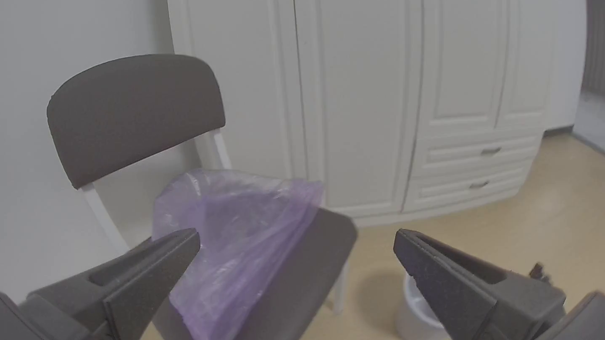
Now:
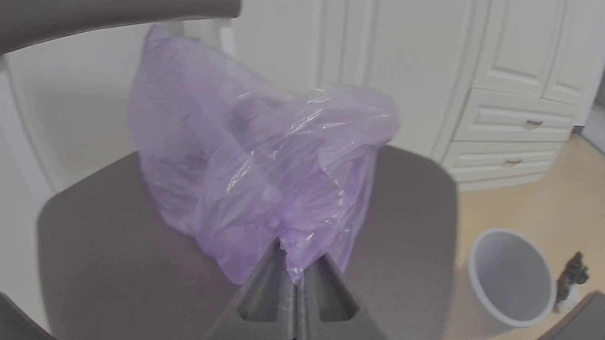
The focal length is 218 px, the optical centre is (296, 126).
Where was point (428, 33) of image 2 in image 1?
[370, 105]
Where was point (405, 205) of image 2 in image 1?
[316, 249]
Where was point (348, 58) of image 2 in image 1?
[309, 134]
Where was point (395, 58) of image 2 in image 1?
[346, 128]
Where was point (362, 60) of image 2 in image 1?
[320, 134]
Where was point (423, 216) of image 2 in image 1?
[324, 255]
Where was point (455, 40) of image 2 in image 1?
[394, 105]
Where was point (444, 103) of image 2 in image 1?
[394, 153]
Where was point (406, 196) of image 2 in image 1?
[318, 244]
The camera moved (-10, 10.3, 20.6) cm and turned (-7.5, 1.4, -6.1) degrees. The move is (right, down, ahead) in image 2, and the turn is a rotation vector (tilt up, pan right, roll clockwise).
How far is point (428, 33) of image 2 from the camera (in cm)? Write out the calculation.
Same point in image 1: (370, 105)
Lens distortion: too large to triangulate
Depth ≈ 47.3 cm
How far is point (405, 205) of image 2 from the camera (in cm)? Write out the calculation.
Same point in image 1: (316, 249)
Lens distortion: too large to triangulate
Depth ≈ 19.1 cm
